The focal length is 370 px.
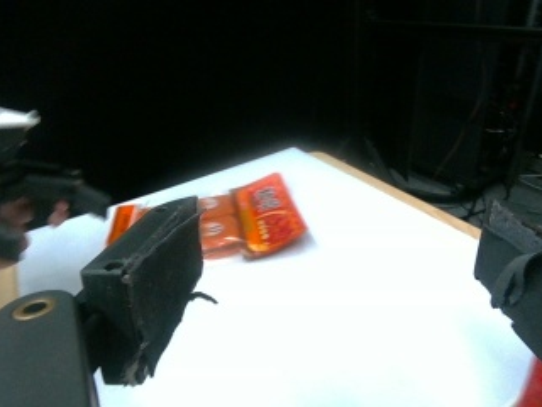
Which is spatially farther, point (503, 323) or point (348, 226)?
point (348, 226)

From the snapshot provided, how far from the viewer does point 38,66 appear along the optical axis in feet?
3.396

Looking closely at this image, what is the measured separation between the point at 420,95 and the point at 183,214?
1.559 metres

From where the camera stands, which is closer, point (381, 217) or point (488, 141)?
point (381, 217)

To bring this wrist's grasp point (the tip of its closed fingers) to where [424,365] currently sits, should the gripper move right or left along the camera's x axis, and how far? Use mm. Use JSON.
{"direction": "right", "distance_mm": 119}

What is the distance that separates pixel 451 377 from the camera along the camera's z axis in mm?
304

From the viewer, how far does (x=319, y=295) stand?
405mm

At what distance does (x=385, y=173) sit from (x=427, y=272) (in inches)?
51.53

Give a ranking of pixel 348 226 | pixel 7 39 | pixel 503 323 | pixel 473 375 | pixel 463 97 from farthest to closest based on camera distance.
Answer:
pixel 463 97 → pixel 7 39 → pixel 348 226 → pixel 503 323 → pixel 473 375

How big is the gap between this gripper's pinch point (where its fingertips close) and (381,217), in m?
0.435

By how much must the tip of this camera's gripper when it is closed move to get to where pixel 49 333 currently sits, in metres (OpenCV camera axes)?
(-0.052, 0.013, -0.053)

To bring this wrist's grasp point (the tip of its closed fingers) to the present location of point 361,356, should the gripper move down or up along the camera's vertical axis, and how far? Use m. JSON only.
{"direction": "down", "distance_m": 0.136}

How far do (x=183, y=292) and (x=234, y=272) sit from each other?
0.373 meters

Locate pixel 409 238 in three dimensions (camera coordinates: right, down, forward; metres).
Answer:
(0.184, 0.046, 0.475)

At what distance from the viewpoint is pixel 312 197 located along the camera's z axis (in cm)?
59.1

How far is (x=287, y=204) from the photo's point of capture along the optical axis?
55.6 cm

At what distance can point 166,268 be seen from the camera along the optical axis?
8.1cm

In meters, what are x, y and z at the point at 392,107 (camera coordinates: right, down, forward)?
(0.524, -0.413, 1.547)

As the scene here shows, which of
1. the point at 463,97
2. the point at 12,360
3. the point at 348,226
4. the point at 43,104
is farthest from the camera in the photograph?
the point at 463,97

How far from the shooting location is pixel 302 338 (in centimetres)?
36.0

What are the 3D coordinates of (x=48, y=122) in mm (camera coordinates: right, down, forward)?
(-634, -231, 1107)

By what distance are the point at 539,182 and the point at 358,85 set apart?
1.059 m

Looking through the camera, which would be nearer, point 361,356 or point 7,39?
point 361,356

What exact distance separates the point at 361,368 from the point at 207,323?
0.164 meters

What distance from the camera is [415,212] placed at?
20.61 inches

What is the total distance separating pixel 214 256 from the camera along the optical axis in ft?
1.573

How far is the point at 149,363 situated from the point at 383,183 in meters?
0.593
